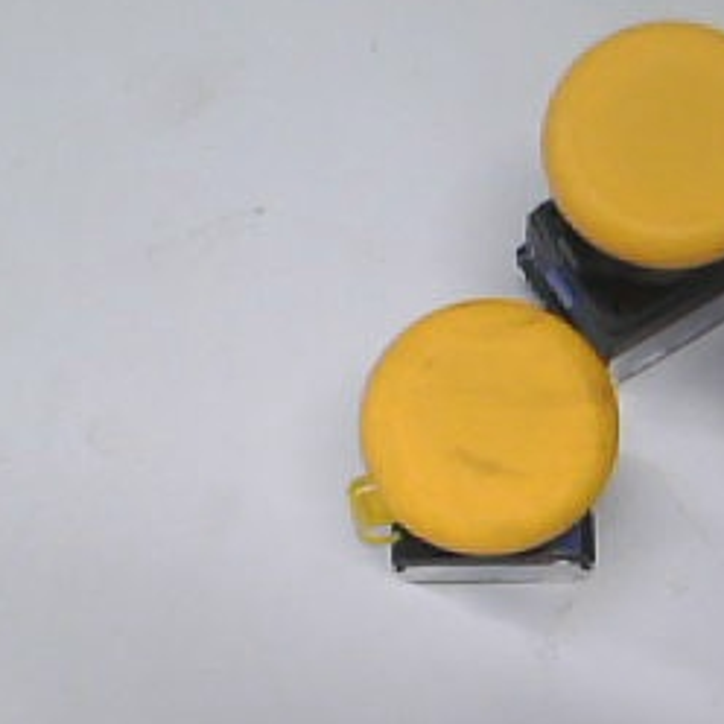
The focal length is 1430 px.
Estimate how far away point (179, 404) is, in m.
0.281
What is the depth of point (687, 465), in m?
0.280
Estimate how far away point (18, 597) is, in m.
0.274
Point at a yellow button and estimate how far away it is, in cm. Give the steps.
Position in the image: (672, 129)
Opposite edges: (669, 24), (669, 267)
Span in the image = 267 − 24 = 243 px
True span ≈ 3.7 cm
Depth = focal length × true span / span in the image = 1430 × 3.7 / 243 = 21.8 cm
